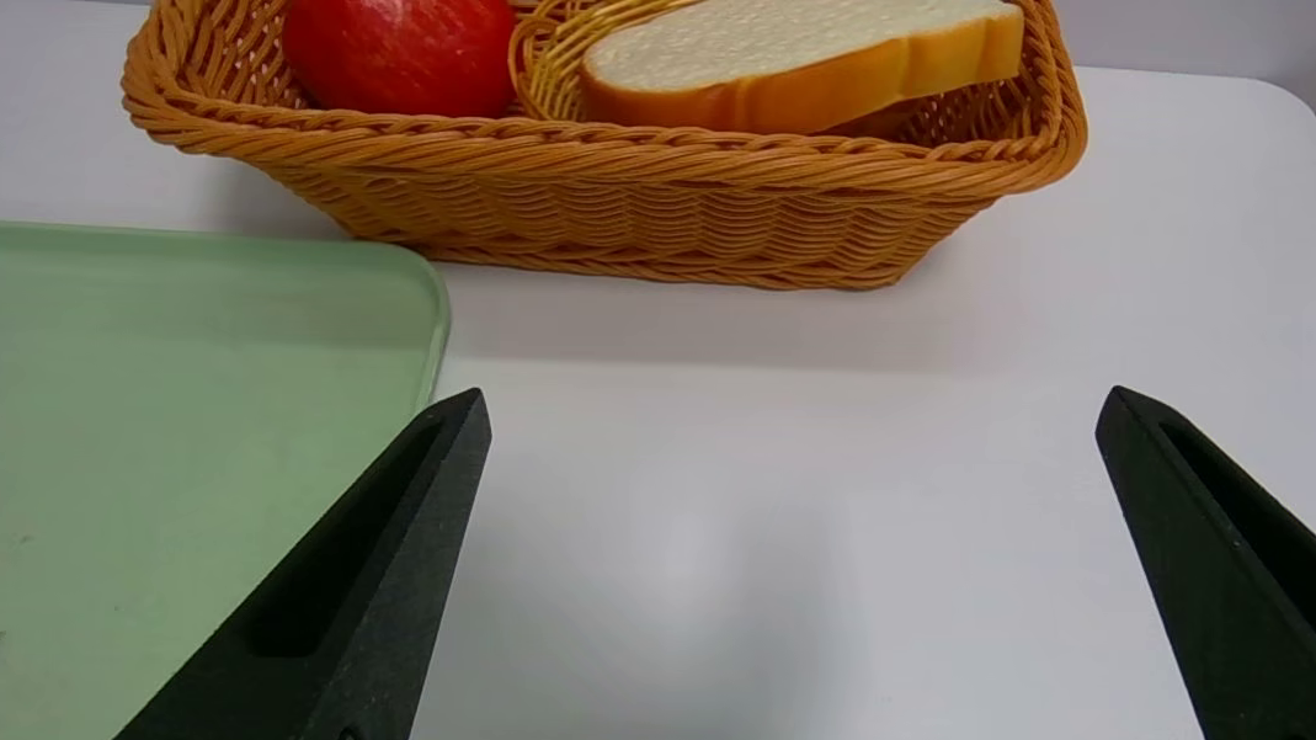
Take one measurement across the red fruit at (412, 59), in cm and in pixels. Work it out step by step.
Real size ≈ 7.5 cm
Edges: (284, 59), (507, 59)
Size in pixels = 507 - 284 = 223 px
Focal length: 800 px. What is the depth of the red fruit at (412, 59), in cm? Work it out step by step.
Depth = focal length · real size / size in pixels = 800 · 7.5 / 223 = 26.9 cm
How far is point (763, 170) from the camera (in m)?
0.235
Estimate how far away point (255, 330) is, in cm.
29.6
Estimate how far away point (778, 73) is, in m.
0.246
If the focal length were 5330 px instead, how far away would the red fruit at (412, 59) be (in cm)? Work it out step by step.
Depth = focal length · real size / size in pixels = 5330 · 7.5 / 223 = 179.3 cm
